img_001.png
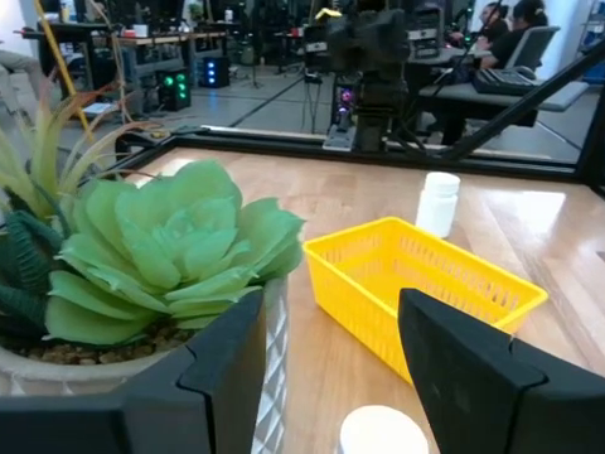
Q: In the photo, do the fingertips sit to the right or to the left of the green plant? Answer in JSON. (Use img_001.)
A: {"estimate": "right"}
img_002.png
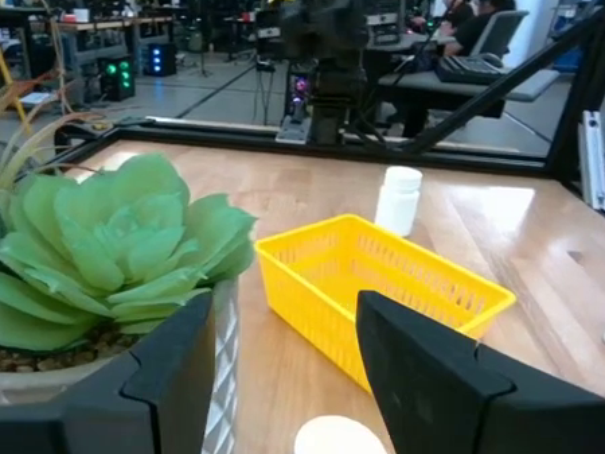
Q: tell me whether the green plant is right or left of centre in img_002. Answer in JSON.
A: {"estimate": "left"}
